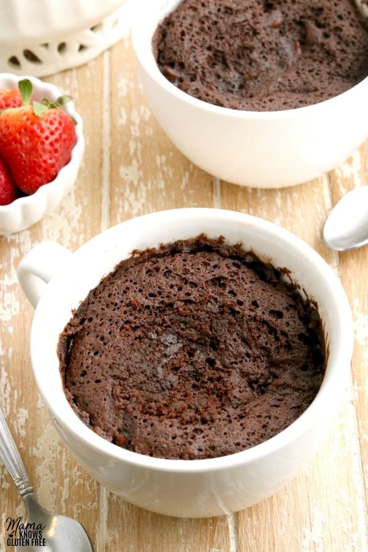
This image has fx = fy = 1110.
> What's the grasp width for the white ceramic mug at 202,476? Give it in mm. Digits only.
118
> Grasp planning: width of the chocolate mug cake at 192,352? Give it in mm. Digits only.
98
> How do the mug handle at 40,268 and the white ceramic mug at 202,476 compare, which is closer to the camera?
white ceramic mug
